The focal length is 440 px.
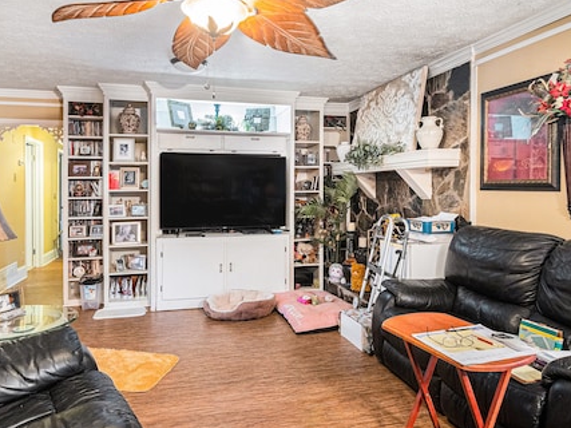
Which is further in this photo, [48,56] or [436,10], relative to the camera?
[48,56]

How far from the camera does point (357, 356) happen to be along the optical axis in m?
3.63

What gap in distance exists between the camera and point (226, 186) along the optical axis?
17.1ft

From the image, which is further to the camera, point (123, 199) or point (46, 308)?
point (123, 199)

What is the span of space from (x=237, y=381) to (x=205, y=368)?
14.2 inches

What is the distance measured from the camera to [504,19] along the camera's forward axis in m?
3.29

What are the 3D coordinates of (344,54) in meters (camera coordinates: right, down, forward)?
(0.51, -1.40, 3.99)

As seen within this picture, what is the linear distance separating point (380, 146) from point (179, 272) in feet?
8.72

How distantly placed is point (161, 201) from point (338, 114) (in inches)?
108

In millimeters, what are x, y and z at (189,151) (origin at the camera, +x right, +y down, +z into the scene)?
(-1142, -725, 5175)

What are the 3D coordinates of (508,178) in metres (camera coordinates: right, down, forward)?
(1.71, -0.26, 3.50)

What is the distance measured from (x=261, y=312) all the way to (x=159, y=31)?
2.87 metres

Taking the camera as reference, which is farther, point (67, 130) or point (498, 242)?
point (67, 130)

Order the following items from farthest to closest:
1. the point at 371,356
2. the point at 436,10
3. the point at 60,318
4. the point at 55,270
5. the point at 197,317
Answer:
the point at 55,270
the point at 197,317
the point at 371,356
the point at 436,10
the point at 60,318

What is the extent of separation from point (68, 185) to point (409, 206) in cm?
391

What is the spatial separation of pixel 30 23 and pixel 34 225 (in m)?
5.51

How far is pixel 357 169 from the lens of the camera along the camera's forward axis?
5215mm

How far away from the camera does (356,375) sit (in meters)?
3.25

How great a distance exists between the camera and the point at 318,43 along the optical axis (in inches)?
96.3

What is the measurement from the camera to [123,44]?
3.68 metres

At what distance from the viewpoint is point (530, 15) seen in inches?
127

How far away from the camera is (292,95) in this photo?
5.44 metres

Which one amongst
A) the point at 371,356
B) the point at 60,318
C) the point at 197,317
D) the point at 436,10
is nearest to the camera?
the point at 60,318
